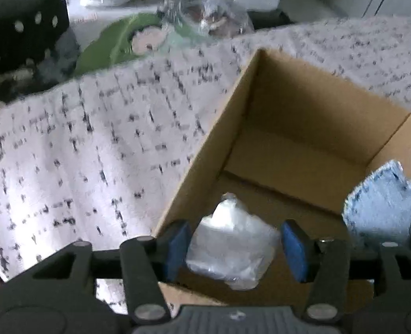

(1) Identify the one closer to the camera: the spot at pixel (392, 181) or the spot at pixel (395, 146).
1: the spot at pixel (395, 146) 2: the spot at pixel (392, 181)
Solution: 2
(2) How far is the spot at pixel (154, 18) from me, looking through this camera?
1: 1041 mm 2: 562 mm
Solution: 1
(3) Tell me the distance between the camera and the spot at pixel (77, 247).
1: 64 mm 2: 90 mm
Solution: 2
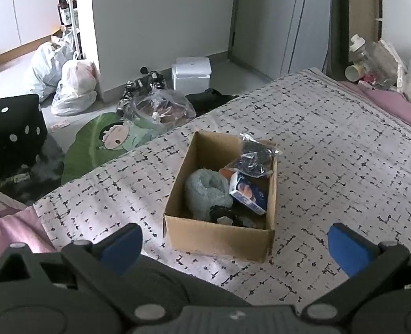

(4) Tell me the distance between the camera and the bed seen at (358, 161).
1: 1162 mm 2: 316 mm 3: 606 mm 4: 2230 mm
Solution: 3
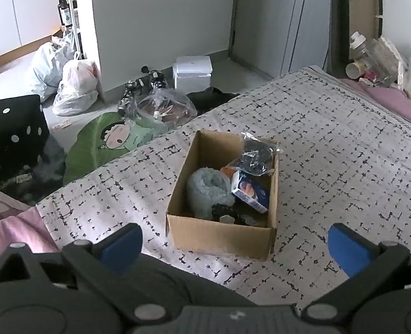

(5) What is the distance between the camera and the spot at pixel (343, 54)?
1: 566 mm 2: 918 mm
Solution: 2
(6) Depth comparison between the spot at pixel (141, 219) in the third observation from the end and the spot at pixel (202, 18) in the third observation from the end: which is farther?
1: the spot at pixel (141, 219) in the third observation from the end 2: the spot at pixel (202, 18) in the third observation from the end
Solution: 2
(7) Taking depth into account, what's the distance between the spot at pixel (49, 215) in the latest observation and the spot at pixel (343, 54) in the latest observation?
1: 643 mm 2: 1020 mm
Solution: 2
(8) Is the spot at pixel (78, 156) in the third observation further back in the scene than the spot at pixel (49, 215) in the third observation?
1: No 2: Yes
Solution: 2
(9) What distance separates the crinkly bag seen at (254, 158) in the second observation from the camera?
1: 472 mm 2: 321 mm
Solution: 1
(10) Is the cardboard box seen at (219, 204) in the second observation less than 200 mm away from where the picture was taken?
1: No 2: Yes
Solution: 1
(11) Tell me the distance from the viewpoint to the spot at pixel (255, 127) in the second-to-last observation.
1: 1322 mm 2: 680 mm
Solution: 2
